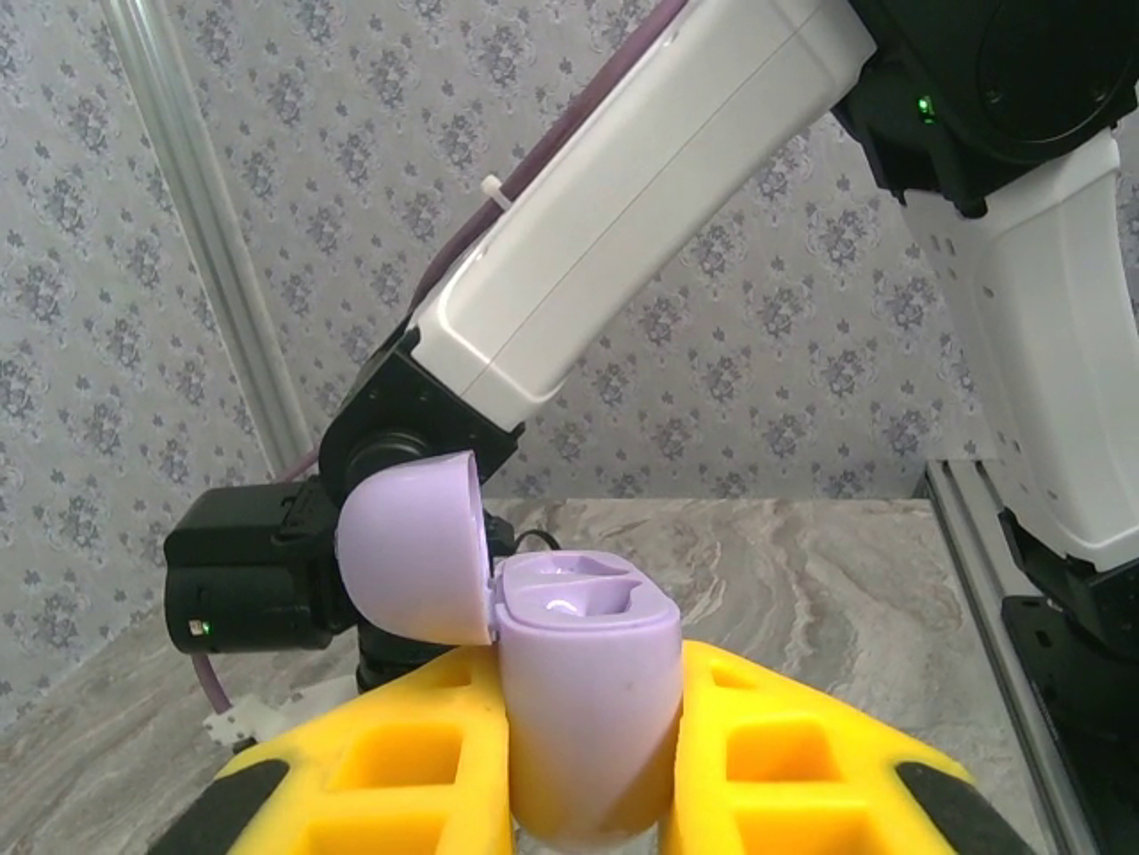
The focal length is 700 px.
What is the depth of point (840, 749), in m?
0.064
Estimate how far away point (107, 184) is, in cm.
66.4
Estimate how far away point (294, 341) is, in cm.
81.6
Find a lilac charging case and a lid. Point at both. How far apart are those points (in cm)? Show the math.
Lilac charging case: at (582, 627), depth ≈ 6.9 cm
Lid: at (413, 556), depth ≈ 7.1 cm
Difference across the image ≈ 1.8 cm
Depth difference = 7.1 − 6.9 = 0.2 cm
Straight-line distance = √(difference across the image² + depth difference²) = √(1.8² + 0.2²) = 1.8 cm
